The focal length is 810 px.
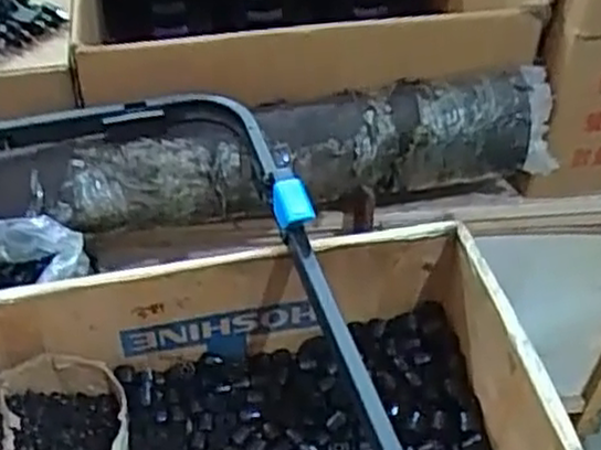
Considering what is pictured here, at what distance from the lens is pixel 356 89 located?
992 mm

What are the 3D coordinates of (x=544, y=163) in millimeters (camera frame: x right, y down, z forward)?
(302, -75, 1049)

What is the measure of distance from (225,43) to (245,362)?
367 mm

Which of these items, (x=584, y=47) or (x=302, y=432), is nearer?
(x=302, y=432)

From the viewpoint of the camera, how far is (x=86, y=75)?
38.39 inches

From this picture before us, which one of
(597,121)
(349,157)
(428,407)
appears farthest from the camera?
(597,121)

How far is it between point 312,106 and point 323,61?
5.6 cm

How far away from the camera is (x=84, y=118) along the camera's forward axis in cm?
91.0

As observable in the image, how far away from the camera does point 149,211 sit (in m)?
0.927

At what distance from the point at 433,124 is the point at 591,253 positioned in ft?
1.392

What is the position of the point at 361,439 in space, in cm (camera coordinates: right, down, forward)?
(6.3, 22.1, 83.1)

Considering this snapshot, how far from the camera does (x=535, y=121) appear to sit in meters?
0.995

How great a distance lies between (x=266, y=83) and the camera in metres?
0.987

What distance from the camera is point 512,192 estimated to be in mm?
1130

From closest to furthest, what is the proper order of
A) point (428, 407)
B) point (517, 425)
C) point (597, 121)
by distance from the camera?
point (517, 425) → point (428, 407) → point (597, 121)

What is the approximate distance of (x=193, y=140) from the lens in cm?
91.5

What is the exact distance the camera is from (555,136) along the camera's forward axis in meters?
1.056

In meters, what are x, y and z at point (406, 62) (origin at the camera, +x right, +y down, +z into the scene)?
(0.125, -0.194, 0.998)

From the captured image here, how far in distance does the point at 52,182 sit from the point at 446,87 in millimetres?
472

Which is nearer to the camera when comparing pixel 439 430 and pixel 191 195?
pixel 439 430

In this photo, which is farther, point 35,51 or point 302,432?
point 35,51

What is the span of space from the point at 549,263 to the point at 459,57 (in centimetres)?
40.6

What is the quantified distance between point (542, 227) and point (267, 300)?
0.530 metres
